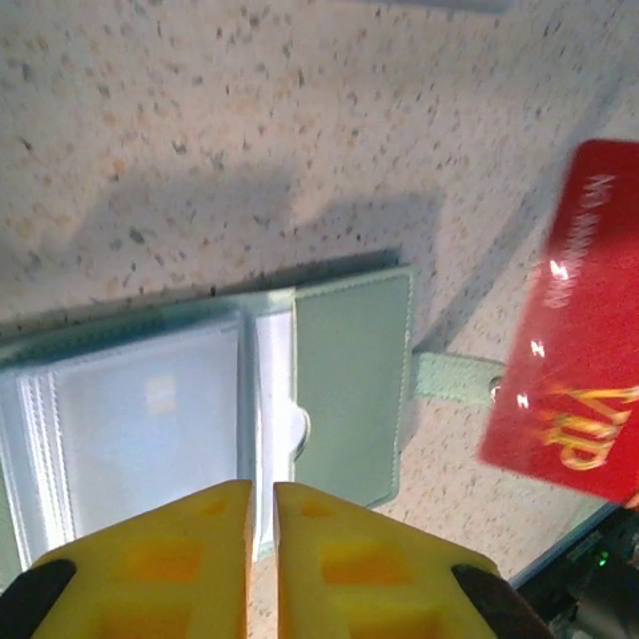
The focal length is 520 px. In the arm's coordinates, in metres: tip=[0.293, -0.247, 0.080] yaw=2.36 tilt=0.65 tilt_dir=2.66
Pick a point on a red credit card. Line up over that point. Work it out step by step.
Red credit card: at (585, 418)
Going straight down, the gripper lands at: (137, 397)
Offset right in the picture ≈ 0.073 m
Offset up in the picture ≈ 0.005 m (measured parallel to the ground, though from here the point appears below the landing spot)
Picture right, in the arm's axes = (cos(yaw), sin(yaw)) = (cos(2.36), sin(2.36)) = (-0.710, 0.704)
Picture up, in the arm's axes = (-sin(yaw), cos(yaw)) = (-0.704, -0.710)
Move = offset right · picture right + offset up · picture up = 0.073 · (-0.710, 0.704) + 0.005 · (-0.704, -0.710) = (-0.055, 0.048) m
Target = tip + move = (0.293, -0.247) + (-0.055, 0.048) = (0.238, -0.199) m
Distance to move = √((-0.055)² + 0.048²) = 0.073 m
Lined up to begin with (within 0.02 m)? 0.073 ≥ 0.02, so no
